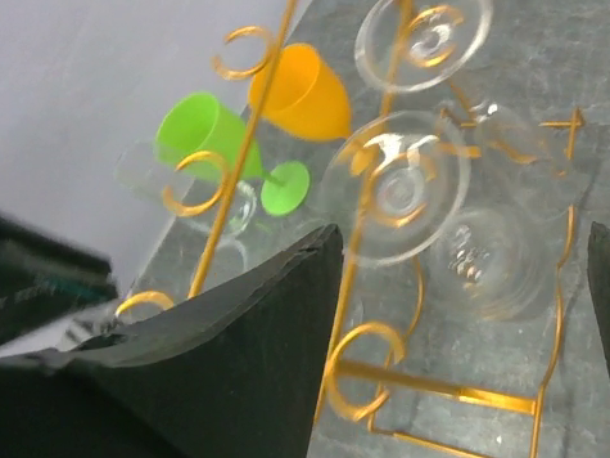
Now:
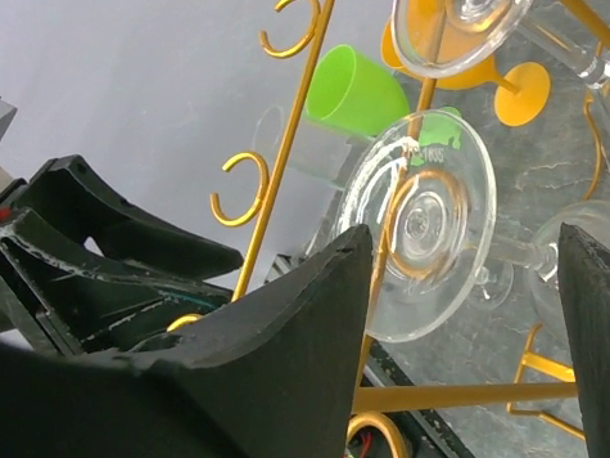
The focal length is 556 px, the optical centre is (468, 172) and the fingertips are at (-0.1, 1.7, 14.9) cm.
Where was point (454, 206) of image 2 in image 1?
[428, 175]
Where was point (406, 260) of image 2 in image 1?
[385, 213]
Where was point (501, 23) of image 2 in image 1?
[447, 63]
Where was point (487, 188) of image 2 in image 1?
[456, 168]
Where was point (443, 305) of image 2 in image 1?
[411, 246]
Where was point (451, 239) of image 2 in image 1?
[427, 195]
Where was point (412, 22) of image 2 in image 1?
[377, 53]
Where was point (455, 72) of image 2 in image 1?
[412, 91]
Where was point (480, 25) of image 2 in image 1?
[429, 62]
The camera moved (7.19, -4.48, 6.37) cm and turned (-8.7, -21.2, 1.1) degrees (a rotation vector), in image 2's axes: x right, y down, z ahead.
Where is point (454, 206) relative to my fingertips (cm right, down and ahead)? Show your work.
Match in image 1: (428, 175)
Lens distortion: small
Without the rotation = (428, 175) rotated by (8.7, 21.2, -1.1) degrees = (639, 86)
Shift in x = 639 - 454 = 185 px
Pixels from centre = 639 - 468 = 171 px
Depth = (focal length × move right - pixels from centre × move ahead) / shift = (556 × 7.19 - 171 × 6.37) / 185 = (3997.64 - 1089.27) / 185 = 2908.37 / 185 = 15.7 cm
Right of the camera = (x - centre x) × depth / focal length = (454 - 468) × 15.7 / 556 = -0.4 cm
Down from the camera = (y - centre y) × depth / focal length = (206 - 172) × 15.7 / 556 = 1.0 cm
Offset = (right, down, depth) - fingertips = (-0.4, 1.0, 15.7) - (-0.1, 1.7, 14.9) = (-0.3, -0.7, 0.8) cm
Is that point where the fingertips would close? maybe
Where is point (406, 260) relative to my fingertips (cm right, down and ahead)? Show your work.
Match in image 1: (385, 213)
Lens distortion: small
Without the rotation = (385, 213) rotated by (8.7, 21.2, -1.1) degrees = (594, 127)
Shift in x = 594 - 406 = 188 px
Pixels from centre = 594 - 468 = 126 px
Depth = (focal length × move right - pixels from centre × move ahead) / shift = (556 × 7.19 - 126 × 6.37) / 188 = (3997.64 - 802.62) / 188 = 3195.02 / 188 = 17.0 cm
Right of the camera = (x - centre x) × depth / focal length = (406 - 468) × 17.0 / 556 = -1.9 cm
Down from the camera = (y - centre y) × depth / focal length = (260 - 172) × 17.0 / 556 = 2.7 cm
Offset = (right, down, depth) - fingertips = (-1.9, 2.7, 17.0) - (-0.1, 1.7, 14.9) = (-1.8, 1.0, 2.1) cm
Is that point where the fingertips would close? no
